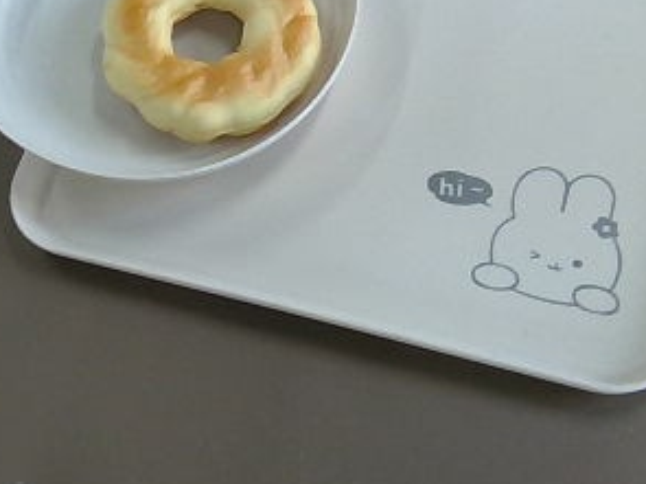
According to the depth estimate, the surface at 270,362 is 43.6 cm from the camera.
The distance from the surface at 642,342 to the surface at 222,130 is 19.9 cm.
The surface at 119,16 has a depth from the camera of 46.9 cm.
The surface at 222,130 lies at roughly 45.8 cm from the camera.
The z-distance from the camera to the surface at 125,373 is 44.0 cm.
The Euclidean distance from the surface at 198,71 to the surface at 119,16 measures 4.9 cm.
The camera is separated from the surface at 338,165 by 47.0 cm.
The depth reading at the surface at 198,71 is 45.9 cm.
